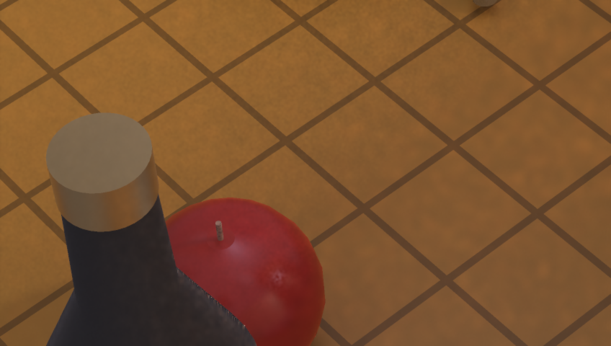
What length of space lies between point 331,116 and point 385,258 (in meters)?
0.09

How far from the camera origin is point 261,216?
845 millimetres

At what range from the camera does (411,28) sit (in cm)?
100.9

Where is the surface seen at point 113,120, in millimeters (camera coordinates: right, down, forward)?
(-55, -15, 574)

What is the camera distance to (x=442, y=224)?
927mm

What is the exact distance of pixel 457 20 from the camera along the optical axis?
39.79 inches

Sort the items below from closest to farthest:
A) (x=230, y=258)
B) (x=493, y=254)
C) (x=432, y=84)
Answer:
(x=230, y=258), (x=493, y=254), (x=432, y=84)

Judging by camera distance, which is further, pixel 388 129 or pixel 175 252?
pixel 388 129

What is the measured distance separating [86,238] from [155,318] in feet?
0.14

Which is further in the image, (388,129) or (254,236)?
(388,129)

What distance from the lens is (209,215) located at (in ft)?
2.77

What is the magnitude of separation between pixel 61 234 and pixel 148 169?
1.245ft

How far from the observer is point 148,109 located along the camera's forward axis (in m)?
0.98

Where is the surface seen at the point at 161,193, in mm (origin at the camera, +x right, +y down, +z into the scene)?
(-68, 10, 949)

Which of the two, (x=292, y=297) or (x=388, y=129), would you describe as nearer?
(x=292, y=297)

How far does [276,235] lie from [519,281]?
5.05 inches

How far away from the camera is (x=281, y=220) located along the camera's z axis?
33.46 inches

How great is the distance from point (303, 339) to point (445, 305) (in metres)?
0.08

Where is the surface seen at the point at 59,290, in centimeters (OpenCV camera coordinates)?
(-11.2, 5.3, 91.6)

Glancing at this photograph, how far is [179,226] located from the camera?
84.3cm

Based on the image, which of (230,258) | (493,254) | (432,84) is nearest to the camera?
(230,258)

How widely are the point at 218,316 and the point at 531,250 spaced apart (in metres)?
0.31

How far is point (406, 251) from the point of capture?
3.013 ft
